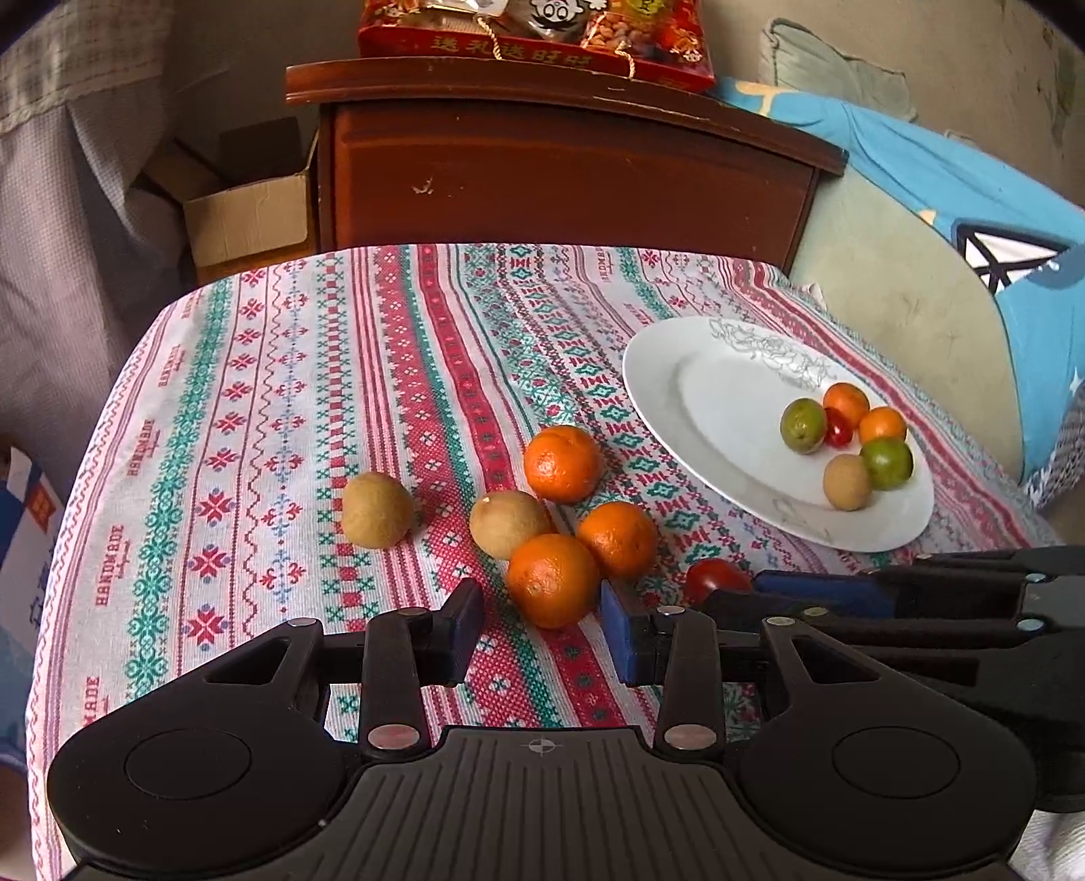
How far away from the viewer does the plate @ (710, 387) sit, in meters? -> 0.286 m or so.
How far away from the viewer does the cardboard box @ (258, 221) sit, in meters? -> 0.373 m or so.
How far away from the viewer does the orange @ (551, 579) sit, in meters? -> 0.157 m or so.
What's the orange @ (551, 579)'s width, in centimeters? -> Looks like 3.0 cm.
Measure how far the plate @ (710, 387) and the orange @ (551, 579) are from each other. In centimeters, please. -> Approximately 18.0 cm.
